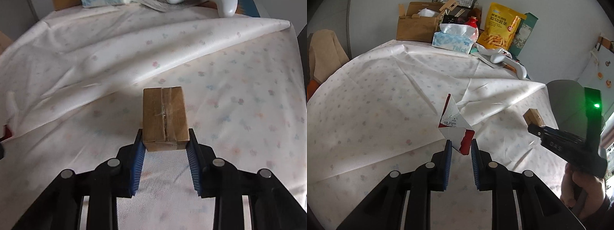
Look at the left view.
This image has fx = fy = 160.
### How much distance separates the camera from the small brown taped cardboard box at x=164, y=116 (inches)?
Around 5 in.

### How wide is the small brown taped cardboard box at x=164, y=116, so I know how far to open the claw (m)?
I'd estimate 0.03 m.

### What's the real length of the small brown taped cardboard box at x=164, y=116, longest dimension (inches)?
I'd say 2 in.

